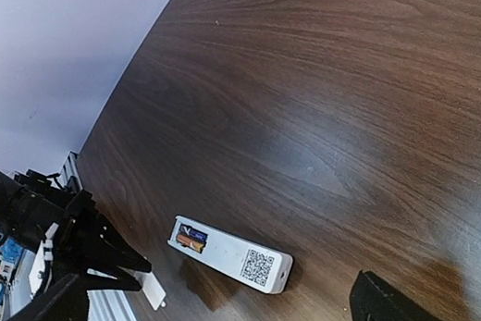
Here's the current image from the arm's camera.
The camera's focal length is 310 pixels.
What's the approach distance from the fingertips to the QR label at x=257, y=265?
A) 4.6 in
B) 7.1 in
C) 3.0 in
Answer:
A
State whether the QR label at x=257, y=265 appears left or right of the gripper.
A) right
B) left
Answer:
A
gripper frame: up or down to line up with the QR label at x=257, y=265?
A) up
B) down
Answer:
B
